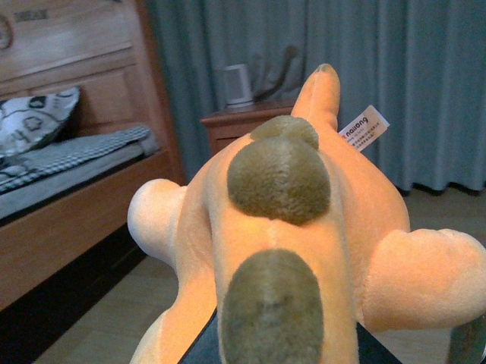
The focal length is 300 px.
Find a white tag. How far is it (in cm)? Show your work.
Pixel: (370, 124)
Opposite edges: (355, 119), (374, 140)
Size in the image = sqrt((374 - 355)^2 + (140 - 119)^2) = 28 px
Physical size: about 1.8 cm
Depth = focal length * physical size / size in the image = 300 * 1.8 / 28 = 19.3 cm
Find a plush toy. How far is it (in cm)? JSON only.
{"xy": [287, 235], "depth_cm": 6.3}
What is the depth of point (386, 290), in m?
0.110
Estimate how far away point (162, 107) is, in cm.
111.9
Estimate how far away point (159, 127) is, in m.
1.136
